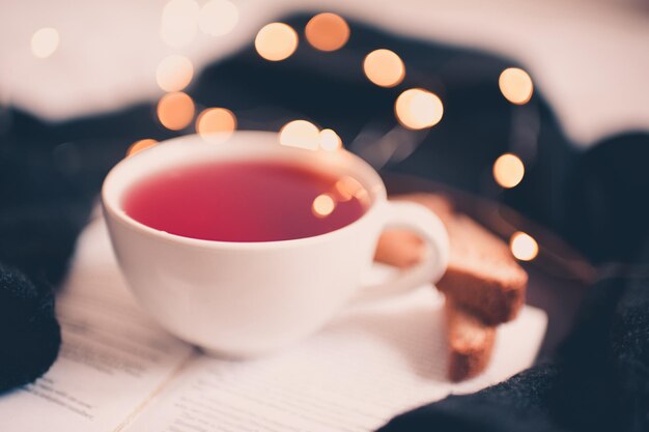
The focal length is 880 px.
**Question:** Is the separation between the white ceramic cup located at x=257, y=271 and the camera under 0.4 metres? (Y/N)
**Answer:** Y

**Question:** Is the separation between the toasted bread slice located at x=468, y=263 and the camera under 0.87 metres? (Y/N)
**Answer:** Y

**Question:** Is the separation between the cup handle located at x=429, y=256 and the camera under 0.6 metres? (Y/N)
**Answer:** Y

**Question:** Is the separation between the point at x=169, y=182 and the camera under 0.15 metres? (Y/N)
**Answer:** N

**Question:** Is the separation between the point at x=194, y=222 and the camera under 0.22 metres? (Y/N)
**Answer:** N

**Question:** Is the separation between the point at x=23, y=131 and the camera under 0.2 metres? (Y/N)
**Answer:** N

